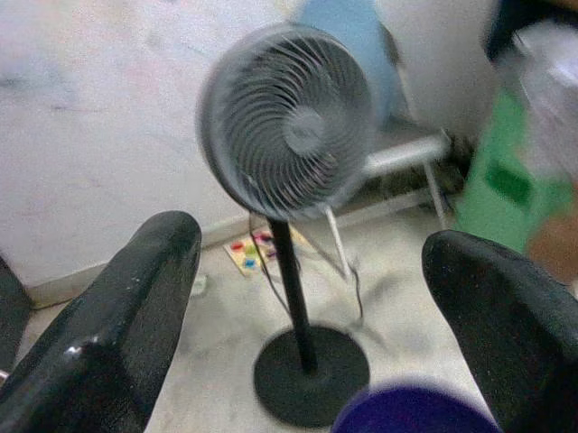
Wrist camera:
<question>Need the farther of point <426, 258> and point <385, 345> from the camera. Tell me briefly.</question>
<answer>Between point <385, 345> and point <426, 258>, the one that lies farther from the camera is point <385, 345>.</answer>
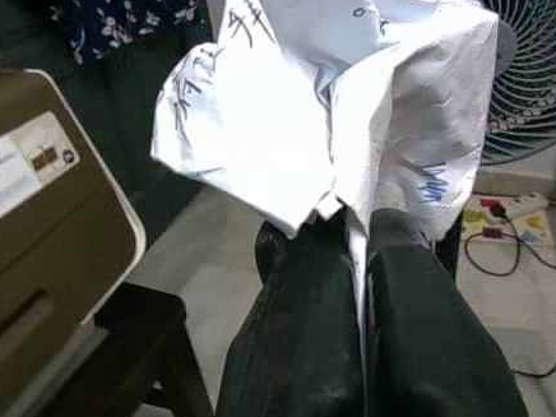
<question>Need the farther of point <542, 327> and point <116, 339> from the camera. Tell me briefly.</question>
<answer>Between point <116, 339> and point <542, 327>, the one that lies farther from the camera is point <542, 327>.</answer>
